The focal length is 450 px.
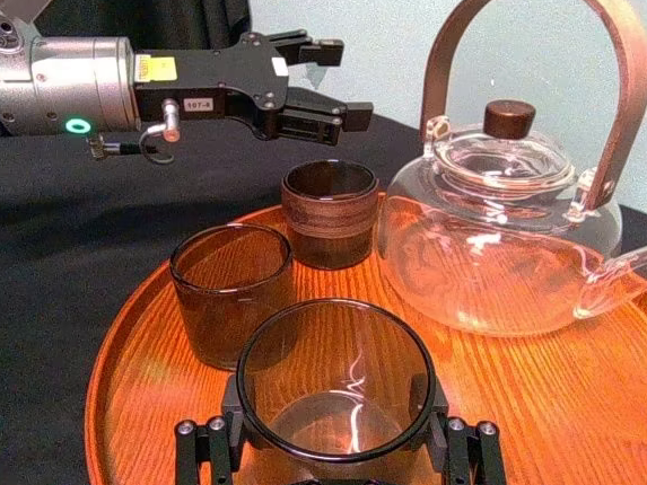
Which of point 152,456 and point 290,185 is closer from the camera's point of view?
point 152,456

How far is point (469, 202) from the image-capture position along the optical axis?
0.818ft

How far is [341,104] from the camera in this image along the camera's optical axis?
0.976 feet

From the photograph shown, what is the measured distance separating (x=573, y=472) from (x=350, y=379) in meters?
0.108

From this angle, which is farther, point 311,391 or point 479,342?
point 479,342

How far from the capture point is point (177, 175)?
1.637ft

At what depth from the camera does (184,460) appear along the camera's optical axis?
0.140 meters

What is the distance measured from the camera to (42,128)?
0.273 metres

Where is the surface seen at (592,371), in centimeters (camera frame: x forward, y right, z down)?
(24.2, 14.8, 7.1)

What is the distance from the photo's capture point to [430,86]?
0.292 metres

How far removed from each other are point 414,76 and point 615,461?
19.65 inches

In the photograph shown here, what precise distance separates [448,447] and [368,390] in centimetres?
5.1

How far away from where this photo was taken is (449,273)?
255mm

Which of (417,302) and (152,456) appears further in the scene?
(417,302)

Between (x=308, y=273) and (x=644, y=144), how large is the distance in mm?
314

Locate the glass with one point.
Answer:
[335, 388]

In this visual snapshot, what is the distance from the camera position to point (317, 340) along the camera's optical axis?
0.187 meters

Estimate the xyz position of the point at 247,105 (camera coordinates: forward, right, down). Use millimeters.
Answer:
(296, -50, -91)
